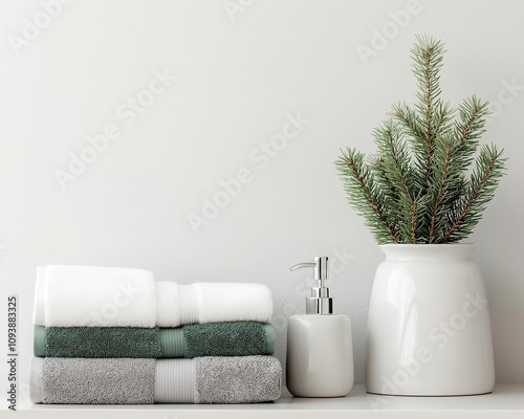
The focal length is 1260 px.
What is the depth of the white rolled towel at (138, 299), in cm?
151.0
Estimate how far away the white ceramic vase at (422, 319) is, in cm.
155.9
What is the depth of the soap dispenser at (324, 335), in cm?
154.7
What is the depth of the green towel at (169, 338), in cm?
150.3
